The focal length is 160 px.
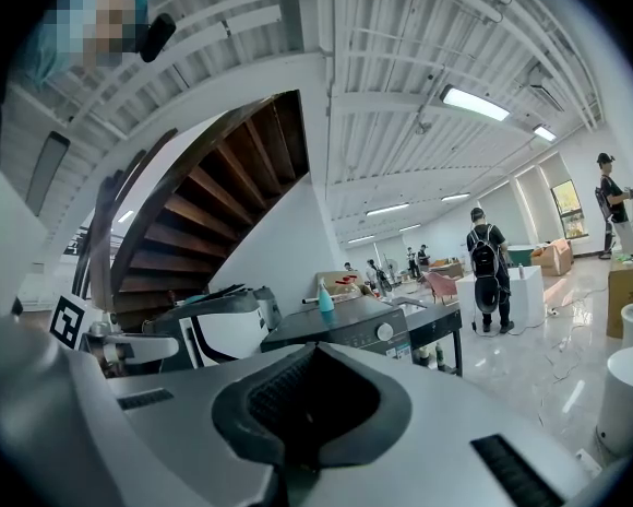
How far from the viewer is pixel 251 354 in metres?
0.742

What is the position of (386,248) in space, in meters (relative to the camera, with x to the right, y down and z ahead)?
(2.523, -0.191, 5.638)

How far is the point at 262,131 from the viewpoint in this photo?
127.6 centimetres

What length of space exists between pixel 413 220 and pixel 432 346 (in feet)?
16.628

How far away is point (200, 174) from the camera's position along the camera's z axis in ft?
3.436

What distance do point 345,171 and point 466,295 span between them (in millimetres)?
3090

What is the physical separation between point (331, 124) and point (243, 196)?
1.149 m

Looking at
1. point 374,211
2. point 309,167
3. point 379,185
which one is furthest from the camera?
point 374,211

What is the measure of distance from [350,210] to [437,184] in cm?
242.5

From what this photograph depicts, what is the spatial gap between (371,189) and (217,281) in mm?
3347

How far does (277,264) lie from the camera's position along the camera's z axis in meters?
2.056

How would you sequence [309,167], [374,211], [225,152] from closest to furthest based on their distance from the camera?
1. [225,152]
2. [309,167]
3. [374,211]

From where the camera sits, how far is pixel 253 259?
2.045 meters

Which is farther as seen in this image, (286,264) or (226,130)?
(286,264)

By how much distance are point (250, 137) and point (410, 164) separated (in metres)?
2.872

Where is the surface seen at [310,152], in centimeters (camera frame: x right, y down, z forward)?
(-6.5, -112.5, 168.2)

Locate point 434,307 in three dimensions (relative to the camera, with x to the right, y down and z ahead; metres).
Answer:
(0.996, 0.442, 1.163)

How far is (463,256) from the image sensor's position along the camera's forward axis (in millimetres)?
4381

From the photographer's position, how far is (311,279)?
206.9cm

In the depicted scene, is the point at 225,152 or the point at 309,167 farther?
the point at 309,167

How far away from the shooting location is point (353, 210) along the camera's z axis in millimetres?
4341

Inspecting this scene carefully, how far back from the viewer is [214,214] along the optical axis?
1535 millimetres
